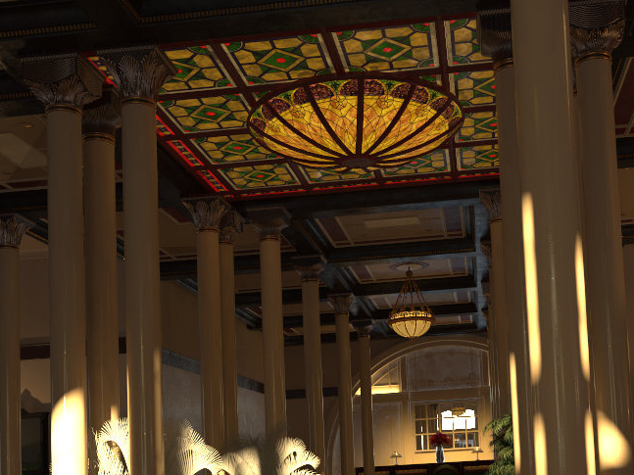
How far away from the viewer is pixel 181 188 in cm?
1416

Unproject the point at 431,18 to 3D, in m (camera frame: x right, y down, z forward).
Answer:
(1.22, -2.31, 9.71)

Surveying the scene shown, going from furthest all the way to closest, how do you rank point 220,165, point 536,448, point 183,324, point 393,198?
point 183,324
point 393,198
point 220,165
point 536,448

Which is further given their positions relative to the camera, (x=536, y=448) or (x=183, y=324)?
(x=183, y=324)

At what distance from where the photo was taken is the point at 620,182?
15.3m

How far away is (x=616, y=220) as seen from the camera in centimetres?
836

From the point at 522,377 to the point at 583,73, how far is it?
10.2 ft

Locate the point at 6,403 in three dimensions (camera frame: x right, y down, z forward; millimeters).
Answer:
(-5008, 2712, 14230)

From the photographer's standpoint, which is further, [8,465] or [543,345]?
[8,465]

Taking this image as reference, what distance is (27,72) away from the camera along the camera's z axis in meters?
9.79

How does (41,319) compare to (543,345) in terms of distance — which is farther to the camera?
(41,319)

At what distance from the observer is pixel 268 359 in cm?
1443

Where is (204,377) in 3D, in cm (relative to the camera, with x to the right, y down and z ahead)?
(-177, 223, 1370)

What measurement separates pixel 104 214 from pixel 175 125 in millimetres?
2472

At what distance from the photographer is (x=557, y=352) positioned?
4.80 m

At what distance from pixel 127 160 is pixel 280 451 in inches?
239

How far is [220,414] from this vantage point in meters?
13.6

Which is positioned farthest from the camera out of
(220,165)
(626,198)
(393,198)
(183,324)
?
(183,324)

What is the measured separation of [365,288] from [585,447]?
17.9 meters

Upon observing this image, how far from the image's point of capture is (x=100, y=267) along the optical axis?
400 inches

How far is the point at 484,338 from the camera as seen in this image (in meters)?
29.6

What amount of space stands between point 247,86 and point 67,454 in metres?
5.04

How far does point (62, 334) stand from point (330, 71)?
14.6ft
